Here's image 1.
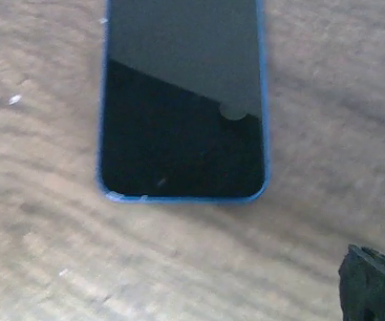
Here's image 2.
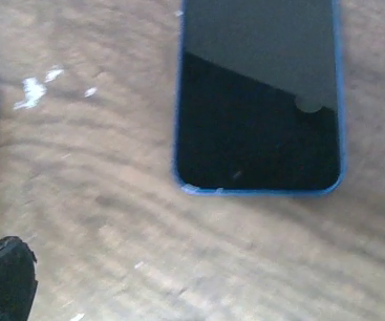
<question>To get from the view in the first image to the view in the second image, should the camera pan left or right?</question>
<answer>left</answer>
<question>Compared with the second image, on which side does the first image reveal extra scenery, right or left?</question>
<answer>right</answer>
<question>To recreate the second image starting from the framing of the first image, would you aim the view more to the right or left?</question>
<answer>left</answer>
